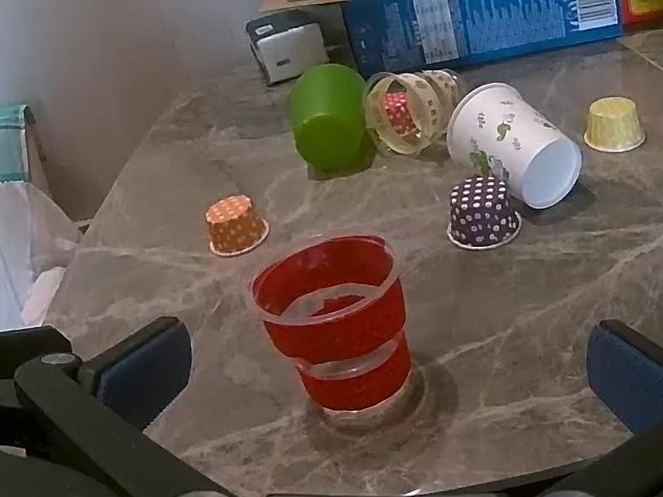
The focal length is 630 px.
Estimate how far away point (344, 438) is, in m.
0.286
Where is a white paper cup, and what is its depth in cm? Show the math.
Position in the image: (502, 136)
Opposite edges: (458, 107), (575, 181)
Size in the image = √((575 - 458)² + (181 - 107)²) = 138 px
Real size ≈ 9.7 cm
Depth = focal length × real size / size in the image = 630 × 9.7 / 138 = 44.3 cm
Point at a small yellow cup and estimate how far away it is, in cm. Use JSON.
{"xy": [614, 118], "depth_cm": 45.1}
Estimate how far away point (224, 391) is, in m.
0.331
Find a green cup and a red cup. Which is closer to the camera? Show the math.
Green cup: pixel (330, 91), depth ≈ 53.5 cm
Red cup: pixel (297, 299), depth ≈ 30.6 cm
Comparison: 30.6 < 53.5
Closer to the camera: red cup
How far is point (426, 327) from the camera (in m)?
0.344
